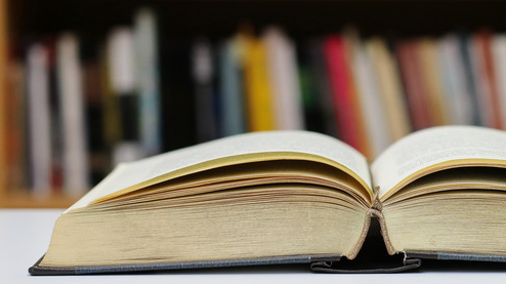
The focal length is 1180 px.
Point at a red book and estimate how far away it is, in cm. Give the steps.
Pixel: (342, 90)
Opposite edges: (331, 35), (354, 148)
Span in pixels = sqrt((354 - 331)^2 + (148 - 35)^2) = 115 px
Actual span: about 16.0 cm
Distance = focal length * actual span / span in pixels = 1180 * 16.0 / 115 = 164.2 cm
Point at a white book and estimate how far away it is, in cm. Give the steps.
Pixel: (73, 117)
Opposite edges: (67, 33), (77, 193)
Span in pixels = sqrt((77 - 67)^2 + (193 - 33)^2) = 160 px
Actual span: about 22.2 cm
Distance = focal length * actual span / span in pixels = 1180 * 22.2 / 160 = 163.7 cm
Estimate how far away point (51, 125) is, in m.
1.635
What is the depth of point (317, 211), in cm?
95.1
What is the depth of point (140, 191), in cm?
96.1
